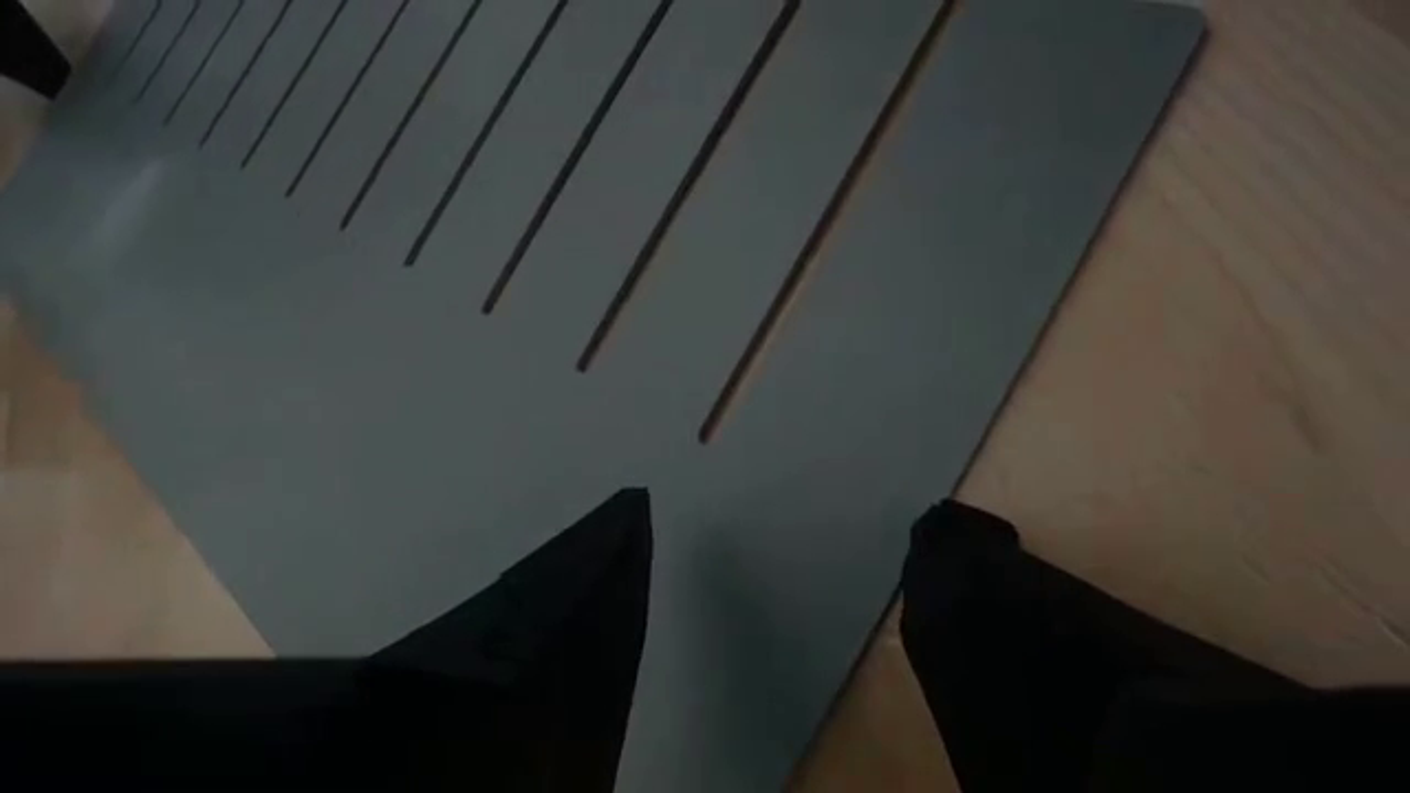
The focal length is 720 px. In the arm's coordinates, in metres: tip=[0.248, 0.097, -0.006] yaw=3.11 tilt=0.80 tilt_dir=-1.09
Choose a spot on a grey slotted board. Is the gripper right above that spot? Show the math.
Grey slotted board: at (369, 432)
Where the gripper would land: (796, 528)
Error right in the picture ≈ -0.101 m
Error up in the picture ≈ 0.027 m
Picture right, in the arm's axes = (cos(yaw), sin(yaw)) = (cos(3.11), sin(3.11)) = (-1.000, 0.032)
Picture up, in the arm's axes = (-sin(yaw), cos(yaw)) = (-0.032, -1.000)
Move = error right × picture right + error up × picture up = -0.101 × (-1.000, 0.032) + 0.027 × (-0.032, -1.000) = (0.100, -0.030) m
Goal = tip + move = (0.248, 0.097) + (0.100, -0.030) = (0.348, 0.067) m
Distance to move = √(0.100² + (-0.030)²) = 0.104 m
Lined up (within 0.02 m)? 0.104 ≥ 0.02, so no
